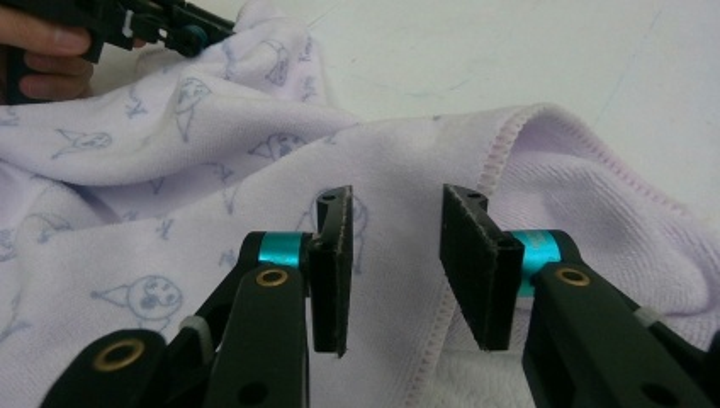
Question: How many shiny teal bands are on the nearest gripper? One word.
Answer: Two

Question: Assess if the spot at (328, 362) is at a larger distance from the camera than the spot at (352, 85). Write 1 for yes and 0 for no.
Answer: 0

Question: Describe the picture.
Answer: A black gripper with two jaws is held over a crumpled, pale printed cloth on a white surface, while a hand holds another black device at the upper left.

Question: please estimate depth for the spot at (126, 288)
Answer: approx. 16.6cm

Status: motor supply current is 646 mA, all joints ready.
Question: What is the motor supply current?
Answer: 646 mA

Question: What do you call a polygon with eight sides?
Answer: An octagon

Question: Where along the depth axis is the spot @ (500, 140), counting from the camera?
Answer: approx. 11.7cm

Question: How far is it from the spot at (352, 85) over to the spot at (258, 249)?
Answer: approx. 17.1cm

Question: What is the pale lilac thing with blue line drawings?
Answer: It is a soft piece of cloth, like a towel or blanket.

